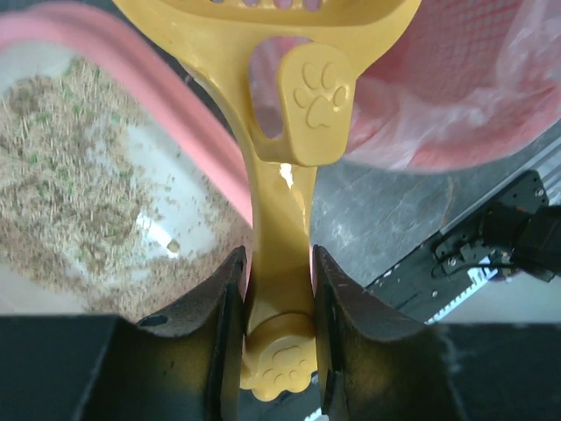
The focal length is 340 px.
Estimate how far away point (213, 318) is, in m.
0.079
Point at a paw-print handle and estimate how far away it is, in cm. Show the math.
Position in the image: (316, 78)
Edge pixels: (294, 163), (316, 43)
Size in pixels = sqrt((316 - 294)**2 + (163 - 43)**2) = 122 px
Actual size ~ 3.0 cm
Depth = focal length * actual size / size in pixels = 340 * 3.0 / 122 = 8.4 cm
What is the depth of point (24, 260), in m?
0.362
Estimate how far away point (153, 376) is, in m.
0.038
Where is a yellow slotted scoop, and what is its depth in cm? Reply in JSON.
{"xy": [211, 35], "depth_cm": 8.7}
